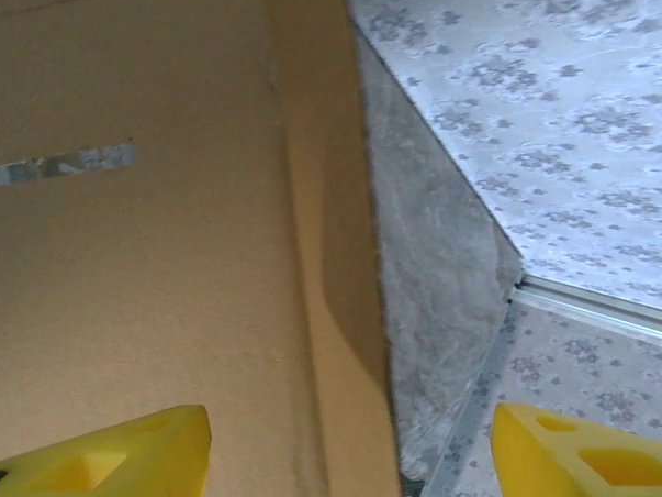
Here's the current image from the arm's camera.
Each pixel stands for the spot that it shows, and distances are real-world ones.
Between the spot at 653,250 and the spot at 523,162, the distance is 18.4 centimetres.
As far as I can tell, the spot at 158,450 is 7.0 centimetres from the camera.
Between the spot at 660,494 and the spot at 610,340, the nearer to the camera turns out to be the spot at 660,494.
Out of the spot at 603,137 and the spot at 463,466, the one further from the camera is the spot at 603,137.
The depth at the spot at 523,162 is 41.3 centimetres.
